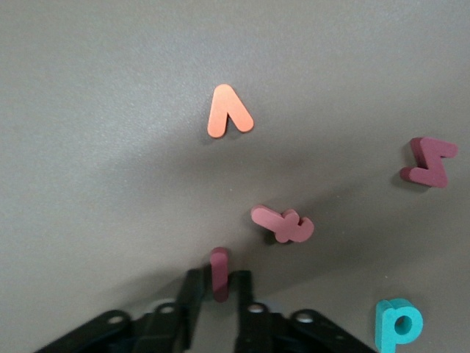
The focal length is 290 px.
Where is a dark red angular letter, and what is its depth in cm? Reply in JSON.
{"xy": [429, 162], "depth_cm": 14.8}
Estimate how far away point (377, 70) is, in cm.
14.6
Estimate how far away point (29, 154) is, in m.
0.141
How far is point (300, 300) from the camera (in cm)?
16.1
